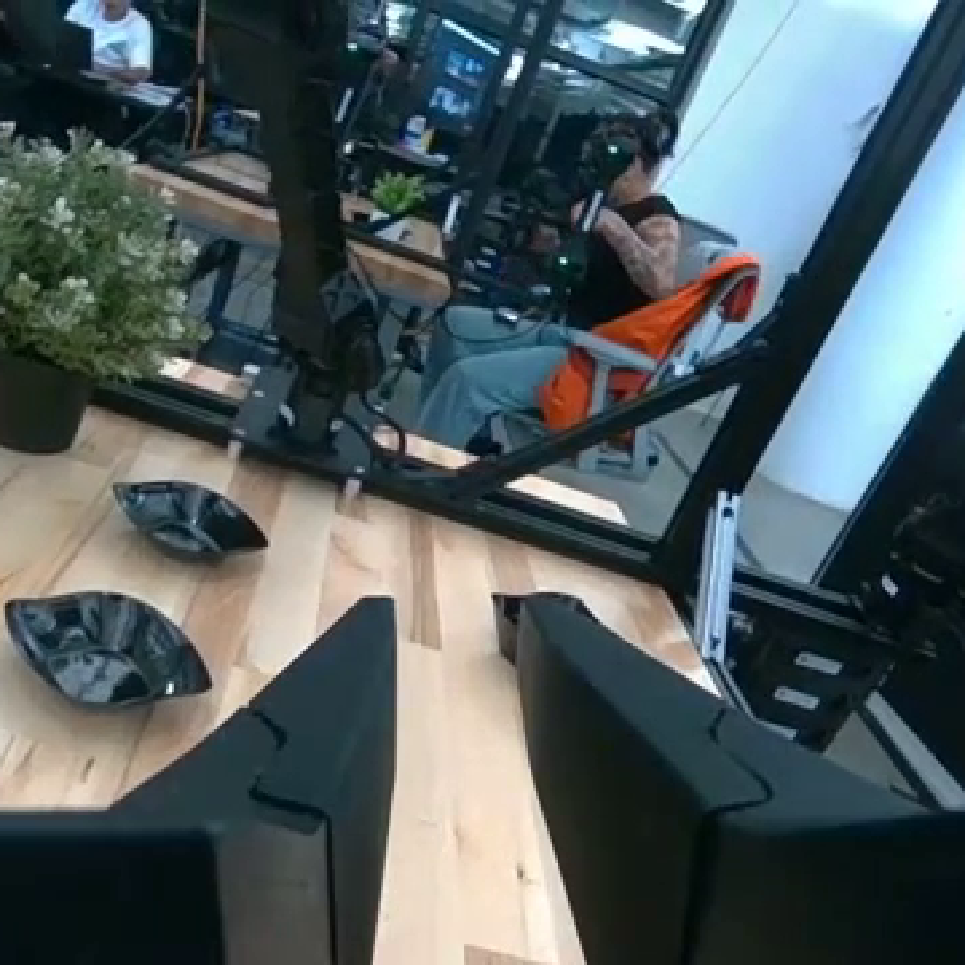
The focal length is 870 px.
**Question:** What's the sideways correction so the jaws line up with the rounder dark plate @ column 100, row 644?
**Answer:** My estimate is 15.8 cm to the left.

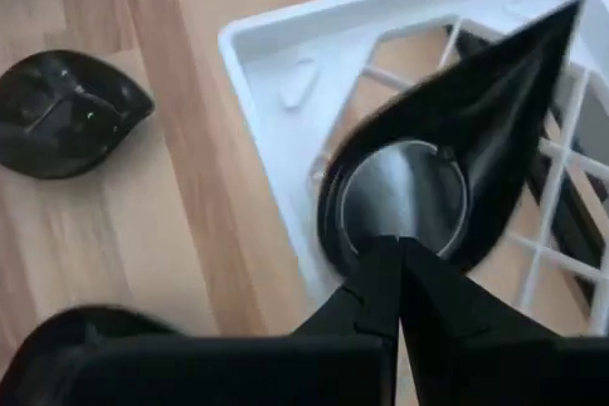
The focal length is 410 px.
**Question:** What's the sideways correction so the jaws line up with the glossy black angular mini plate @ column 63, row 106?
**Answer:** My estimate is 19.8 cm to the left.

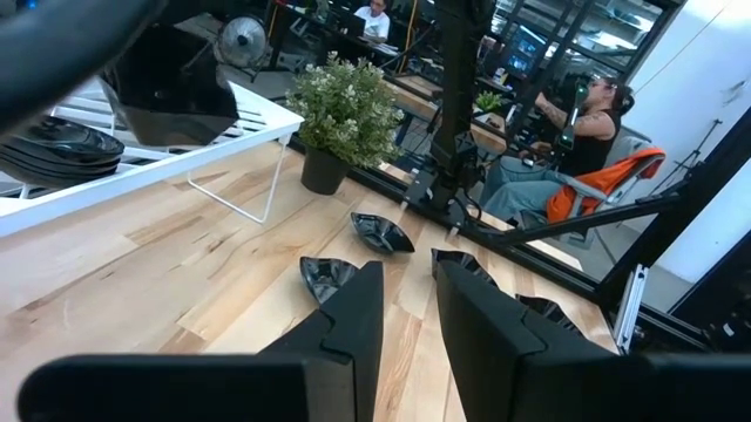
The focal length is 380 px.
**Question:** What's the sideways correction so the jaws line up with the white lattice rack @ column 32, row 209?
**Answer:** My estimate is 18.2 cm to the left.

